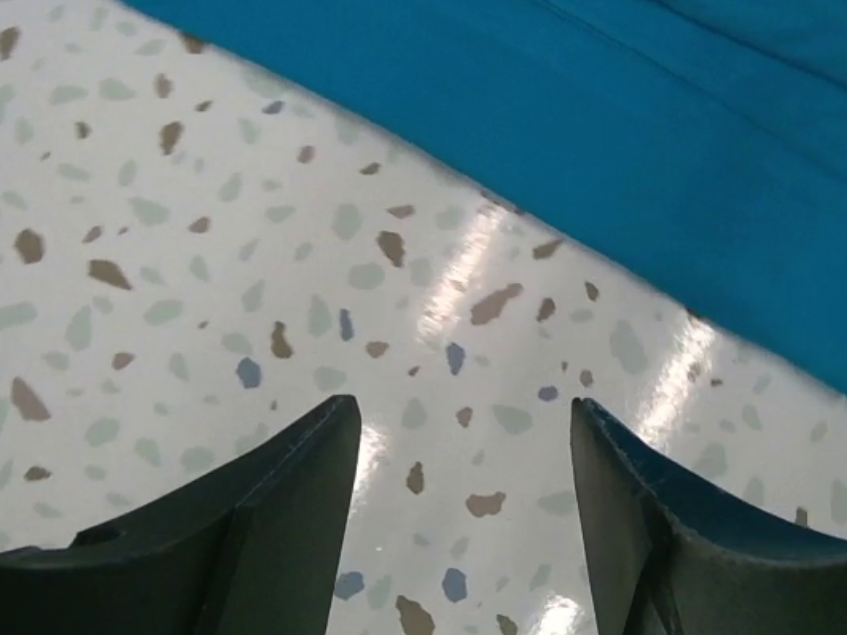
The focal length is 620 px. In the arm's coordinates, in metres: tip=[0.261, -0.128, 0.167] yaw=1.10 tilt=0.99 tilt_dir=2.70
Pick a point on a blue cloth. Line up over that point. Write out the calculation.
Blue cloth: at (739, 107)
Going straight down, the gripper lands at: (491, 404)
Offset right in the image ≈ 0.131 m
Offset up in the image ≈ 0.155 m
Image right, in the arm's axes = (cos(yaw), sin(yaw)) = (cos(1.10), sin(1.10)) = (0.454, 0.891)
Image up, in the arm's axes = (-sin(yaw), cos(yaw)) = (-0.891, 0.454)
Move = offset right * image right + offset up * image up = 0.131 * (0.454, 0.891) + 0.155 * (-0.891, 0.454) = (-0.079, 0.187) m
Goal = tip + move = (0.261, -0.128) + (-0.079, 0.187) = (0.182, 0.059) m
Distance to move = sqrt((-0.079)^2 + 0.187^2) = 0.203 m
Lined up to begin with (within 0.02 m)? 0.203 >= 0.02, so no
